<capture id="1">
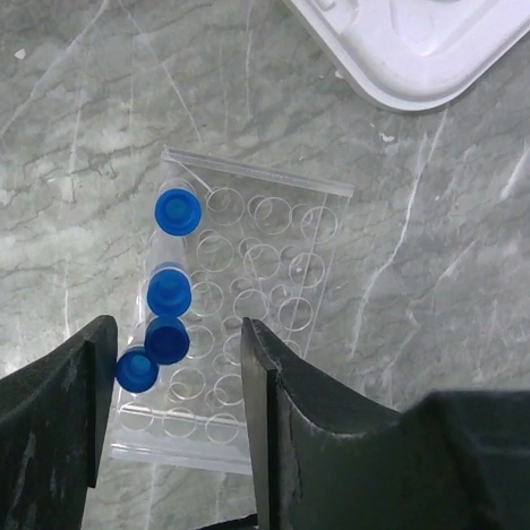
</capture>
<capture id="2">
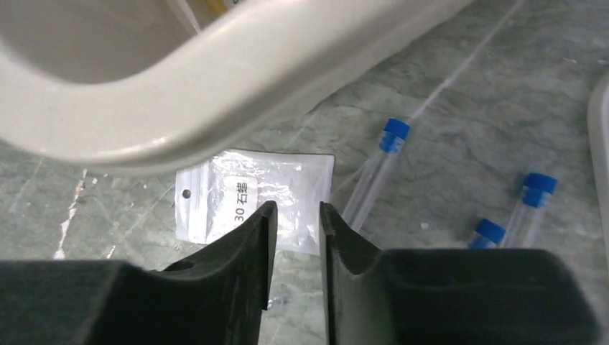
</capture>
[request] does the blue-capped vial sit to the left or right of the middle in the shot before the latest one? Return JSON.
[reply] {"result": "left"}
